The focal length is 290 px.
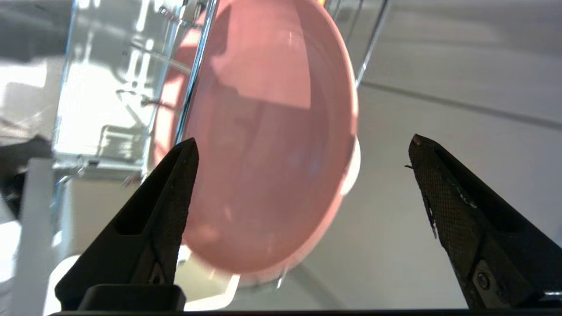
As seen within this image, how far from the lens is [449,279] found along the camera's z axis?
1.020 feet

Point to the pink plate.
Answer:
[272,131]
